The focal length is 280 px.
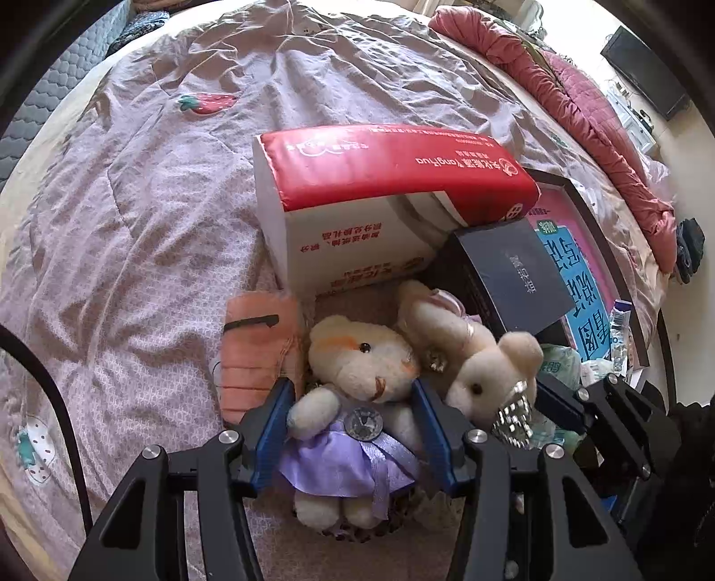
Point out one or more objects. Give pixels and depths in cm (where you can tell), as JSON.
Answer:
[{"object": "pink quilt", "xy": [581, 98]}, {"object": "purple dress", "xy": [328, 469], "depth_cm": 9.9}, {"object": "sequined skirt", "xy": [514, 418], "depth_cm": 8.9}, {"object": "orange plush carrot", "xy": [257, 353], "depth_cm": 12.8}, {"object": "dark blue box", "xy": [514, 277], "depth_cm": 14.1}]

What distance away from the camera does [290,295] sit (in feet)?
0.469

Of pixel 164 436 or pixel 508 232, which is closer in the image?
pixel 164 436

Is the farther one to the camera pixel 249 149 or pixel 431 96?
pixel 431 96

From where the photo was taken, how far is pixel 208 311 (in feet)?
0.482

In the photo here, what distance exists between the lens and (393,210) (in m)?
0.115

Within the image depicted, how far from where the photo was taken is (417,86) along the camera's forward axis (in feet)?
1.012

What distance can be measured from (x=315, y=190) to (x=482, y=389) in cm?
10.5

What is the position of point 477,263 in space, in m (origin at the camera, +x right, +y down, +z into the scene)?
(0.068, -0.028, 0.141)

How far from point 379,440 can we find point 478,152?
0.176 metres

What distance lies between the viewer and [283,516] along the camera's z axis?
11.6 centimetres

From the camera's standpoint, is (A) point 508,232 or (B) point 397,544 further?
(A) point 508,232

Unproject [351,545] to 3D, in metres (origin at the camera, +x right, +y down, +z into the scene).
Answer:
(-0.002, 0.135, 0.117)

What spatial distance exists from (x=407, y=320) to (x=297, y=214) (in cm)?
7.1

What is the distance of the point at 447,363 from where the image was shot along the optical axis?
0.398ft

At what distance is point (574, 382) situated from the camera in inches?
5.19

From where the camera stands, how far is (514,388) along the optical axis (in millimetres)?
93

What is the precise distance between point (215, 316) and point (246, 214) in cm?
7.9
